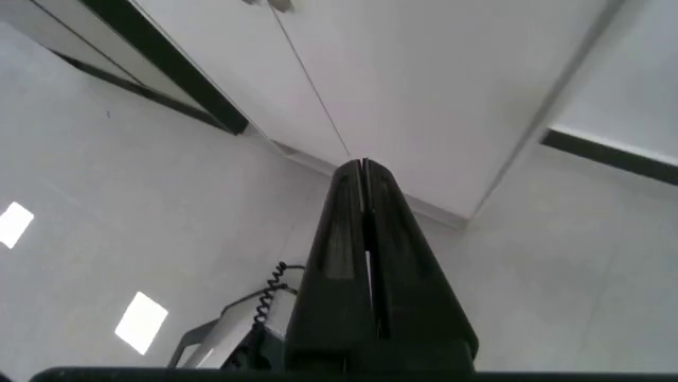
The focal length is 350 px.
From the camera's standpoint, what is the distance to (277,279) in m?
0.928

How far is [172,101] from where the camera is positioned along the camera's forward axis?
113.0cm

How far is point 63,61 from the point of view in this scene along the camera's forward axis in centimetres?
149.4

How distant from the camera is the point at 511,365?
72.0 cm

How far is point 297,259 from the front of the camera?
930 millimetres
